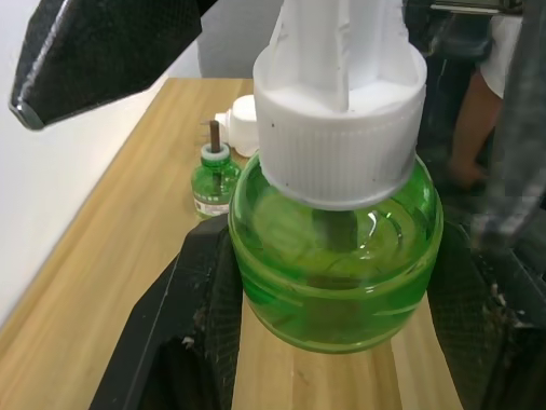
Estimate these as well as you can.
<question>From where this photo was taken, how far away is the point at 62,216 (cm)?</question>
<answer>About 39.0 centimetres</answer>
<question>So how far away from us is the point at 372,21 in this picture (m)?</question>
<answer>About 0.052 metres</answer>
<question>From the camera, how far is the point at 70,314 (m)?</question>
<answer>About 0.309 metres</answer>
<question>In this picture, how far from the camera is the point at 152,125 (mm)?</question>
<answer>About 524 millimetres</answer>
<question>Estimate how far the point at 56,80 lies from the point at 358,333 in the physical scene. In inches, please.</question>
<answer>About 2.6 inches</answer>
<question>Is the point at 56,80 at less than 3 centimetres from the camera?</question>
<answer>No</answer>
